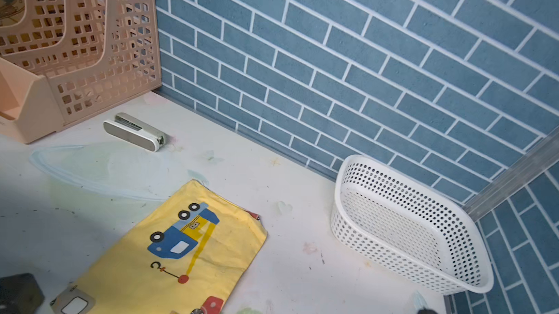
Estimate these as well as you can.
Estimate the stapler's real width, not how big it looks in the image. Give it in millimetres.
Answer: Roughly 49 millimetres
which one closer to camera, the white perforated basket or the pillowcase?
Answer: The pillowcase
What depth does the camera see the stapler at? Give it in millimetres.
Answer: Roughly 463 millimetres
